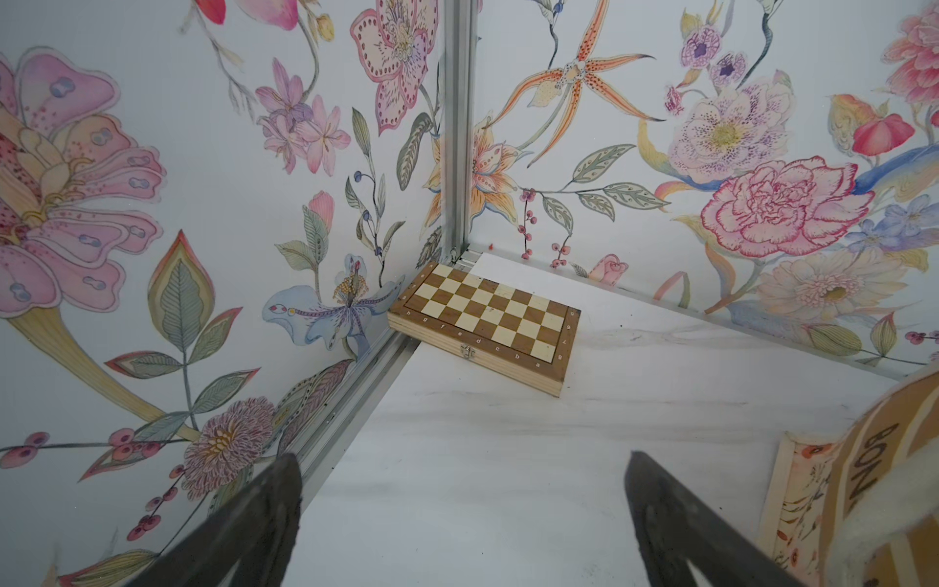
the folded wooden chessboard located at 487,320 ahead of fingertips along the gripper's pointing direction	30.9 cm
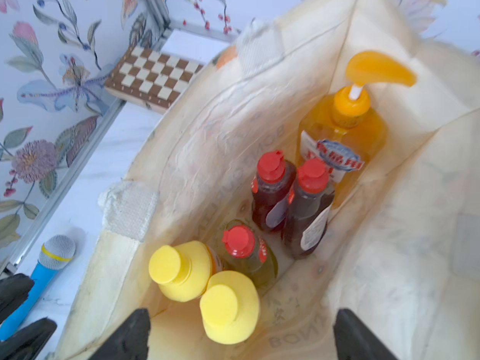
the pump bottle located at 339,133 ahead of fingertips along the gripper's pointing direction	20.4 cm
